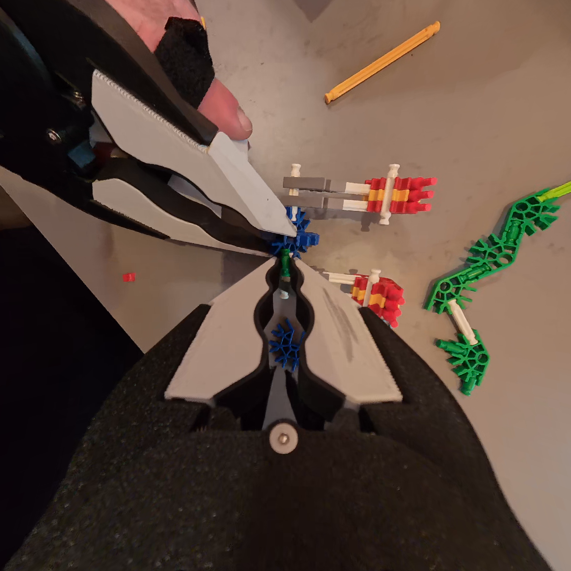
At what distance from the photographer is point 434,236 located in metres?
0.17

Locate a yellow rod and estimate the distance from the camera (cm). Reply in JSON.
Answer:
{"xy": [383, 62], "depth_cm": 16.5}

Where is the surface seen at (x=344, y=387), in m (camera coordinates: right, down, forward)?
(0.016, 0.028, 0.066)

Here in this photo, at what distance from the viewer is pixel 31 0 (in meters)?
0.07

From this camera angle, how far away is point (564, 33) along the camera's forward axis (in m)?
0.16

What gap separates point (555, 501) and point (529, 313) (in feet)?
0.42

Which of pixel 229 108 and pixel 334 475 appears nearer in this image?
pixel 334 475

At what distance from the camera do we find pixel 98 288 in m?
0.19

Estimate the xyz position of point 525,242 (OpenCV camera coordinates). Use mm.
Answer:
(164, -29, 163)

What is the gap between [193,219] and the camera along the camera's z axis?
13.3cm

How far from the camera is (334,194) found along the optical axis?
17.4cm

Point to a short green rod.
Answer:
[285,269]

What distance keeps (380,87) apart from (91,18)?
0.17 meters

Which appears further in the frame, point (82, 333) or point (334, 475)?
point (82, 333)

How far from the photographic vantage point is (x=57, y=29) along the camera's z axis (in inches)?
2.88

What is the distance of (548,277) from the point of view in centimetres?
16.2

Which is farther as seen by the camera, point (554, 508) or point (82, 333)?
point (82, 333)

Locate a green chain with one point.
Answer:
[494,256]

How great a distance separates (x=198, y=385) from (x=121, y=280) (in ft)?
0.55

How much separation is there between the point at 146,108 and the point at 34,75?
34 mm
